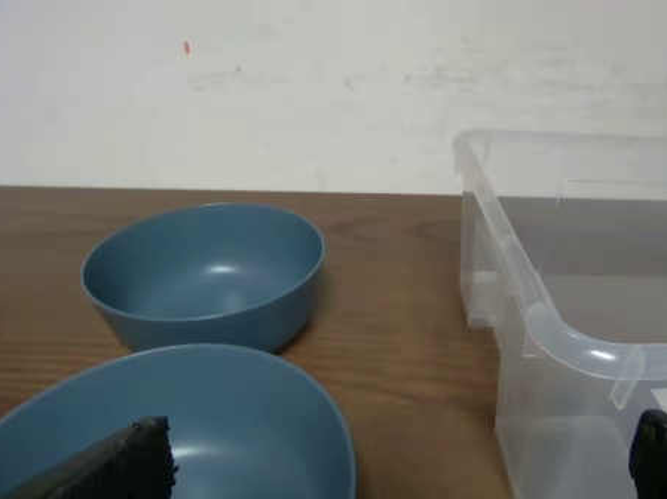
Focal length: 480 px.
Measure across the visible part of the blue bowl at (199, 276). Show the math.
Physical span ~ 14.9 cm
Edge pixels: (82, 275), (317, 278)
Apparent span = sqrt((317 - 82)**2 + (278 - 275)**2) = 235 px
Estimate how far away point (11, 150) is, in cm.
57.5
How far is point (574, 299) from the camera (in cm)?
41.9
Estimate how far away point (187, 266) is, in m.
0.403
